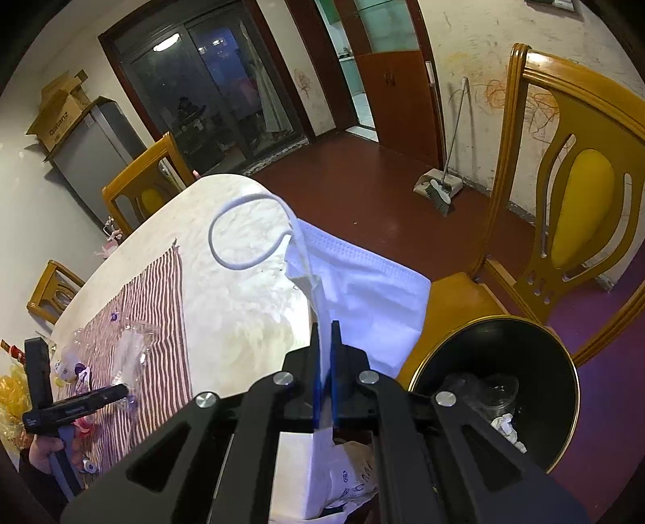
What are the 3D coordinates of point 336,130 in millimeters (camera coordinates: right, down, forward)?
(127, -1553, 2537)

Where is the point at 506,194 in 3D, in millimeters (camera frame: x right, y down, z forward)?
(365, -145, 386)

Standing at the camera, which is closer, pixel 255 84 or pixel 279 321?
pixel 279 321

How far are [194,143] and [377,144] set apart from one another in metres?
1.86

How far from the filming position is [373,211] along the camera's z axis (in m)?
1.47

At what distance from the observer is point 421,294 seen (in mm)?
145

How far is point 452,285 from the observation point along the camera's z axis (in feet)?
1.88

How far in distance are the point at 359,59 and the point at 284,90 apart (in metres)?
1.02

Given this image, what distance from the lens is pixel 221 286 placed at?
290 millimetres

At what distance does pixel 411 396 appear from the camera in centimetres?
7.2

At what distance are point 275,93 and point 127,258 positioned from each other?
251.1cm

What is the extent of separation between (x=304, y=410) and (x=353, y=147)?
94.14 inches

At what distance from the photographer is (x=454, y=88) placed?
934 millimetres

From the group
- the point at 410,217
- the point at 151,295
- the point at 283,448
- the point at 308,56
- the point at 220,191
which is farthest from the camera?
the point at 308,56

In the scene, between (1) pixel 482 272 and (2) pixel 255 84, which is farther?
(2) pixel 255 84

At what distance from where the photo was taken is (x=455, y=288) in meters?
0.57

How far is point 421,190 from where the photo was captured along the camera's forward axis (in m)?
1.41
